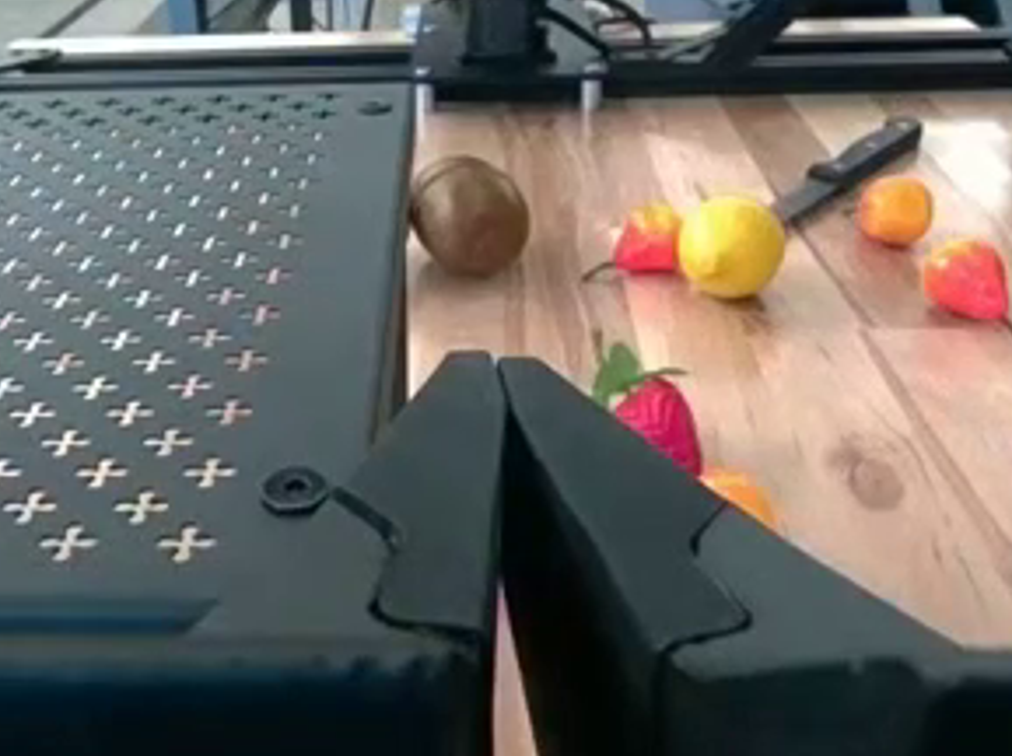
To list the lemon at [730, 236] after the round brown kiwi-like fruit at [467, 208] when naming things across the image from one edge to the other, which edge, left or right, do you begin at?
left
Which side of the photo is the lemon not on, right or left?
left
